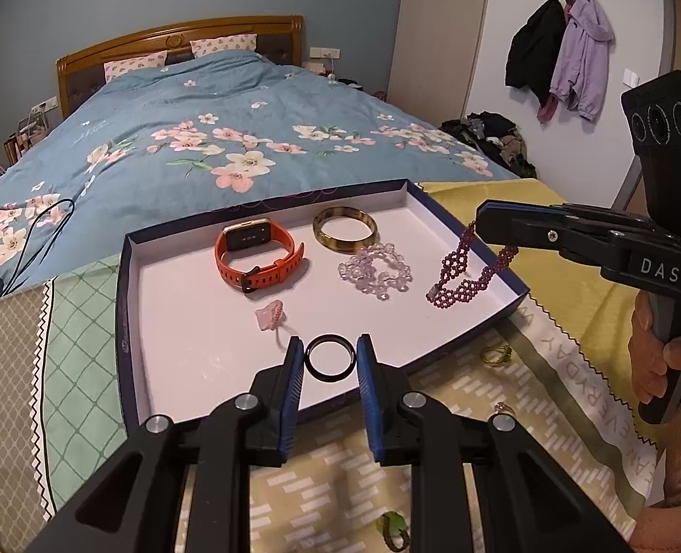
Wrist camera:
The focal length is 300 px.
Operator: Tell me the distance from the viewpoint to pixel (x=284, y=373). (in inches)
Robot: 3.7 inches
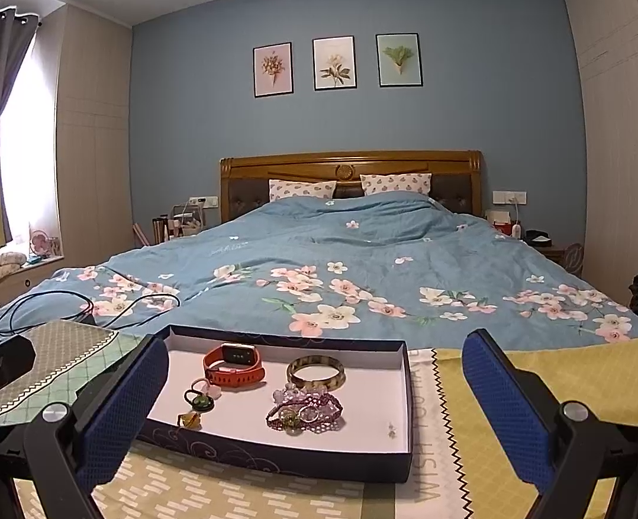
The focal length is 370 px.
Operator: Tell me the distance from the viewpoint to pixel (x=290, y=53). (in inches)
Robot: 90.4 inches
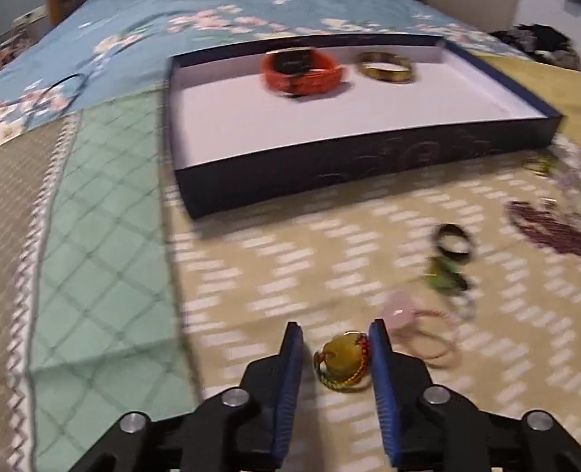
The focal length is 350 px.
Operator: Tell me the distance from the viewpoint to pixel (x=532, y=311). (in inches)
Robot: 5.2 inches
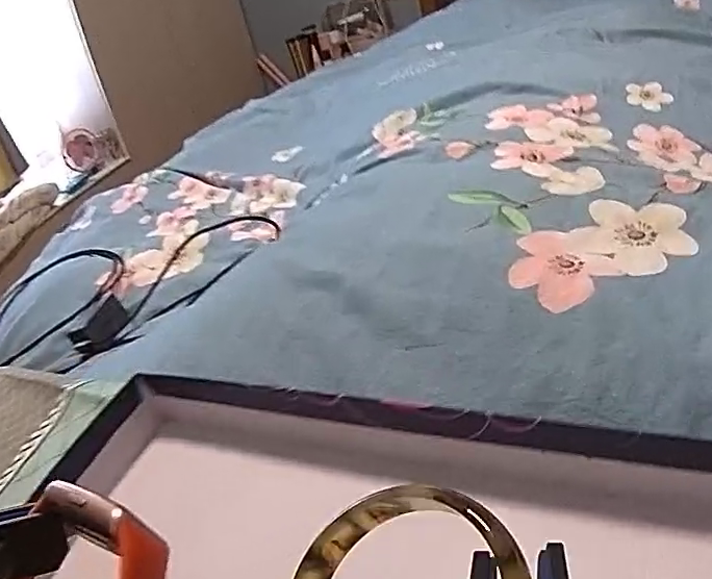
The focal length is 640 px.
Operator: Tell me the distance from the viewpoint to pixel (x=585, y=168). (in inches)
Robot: 21.2 inches
